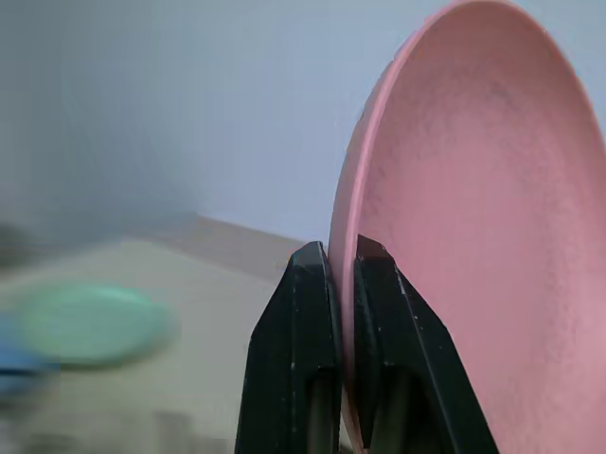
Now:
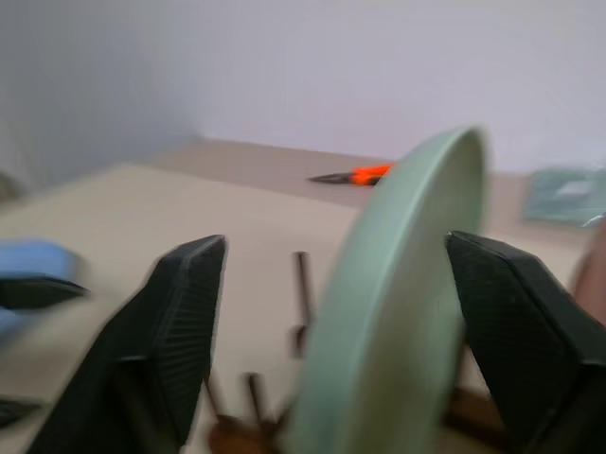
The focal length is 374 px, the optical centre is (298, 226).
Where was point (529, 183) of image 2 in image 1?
hidden
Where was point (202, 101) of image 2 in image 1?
[207, 187]
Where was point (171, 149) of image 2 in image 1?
[176, 227]
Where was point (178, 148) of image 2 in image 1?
[182, 225]
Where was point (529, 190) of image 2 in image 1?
hidden
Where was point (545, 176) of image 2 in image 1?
hidden
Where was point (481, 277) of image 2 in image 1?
on the gripper
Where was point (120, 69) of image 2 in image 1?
[140, 154]
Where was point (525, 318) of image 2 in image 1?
on the gripper
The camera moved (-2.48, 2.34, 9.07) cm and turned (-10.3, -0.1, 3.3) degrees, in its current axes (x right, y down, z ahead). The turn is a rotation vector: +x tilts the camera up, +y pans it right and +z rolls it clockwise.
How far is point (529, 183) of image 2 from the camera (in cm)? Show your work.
Match in image 1: hidden, so can't triangulate
Depth ≈ 50.9 cm
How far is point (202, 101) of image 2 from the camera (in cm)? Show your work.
Match in image 1: (207, 187)
Lens distortion: small
With the camera's turn undone = (207, 187) rotated by (10.3, 0.1, -3.3) degrees = (200, 123)
Parallax in y = 123 − 101 = 22 px
Pixels from centre = 123 − 226 = -103 px
Depth = (focal length × move down − pixels from centre × move ahead) ÷ parallax = (374 × 2.34 − (-103) × 9.07) ÷ 22 = (875.16 − (-934.21)) ÷ 22 = 1809.37 ÷ 22 = 82.2 cm
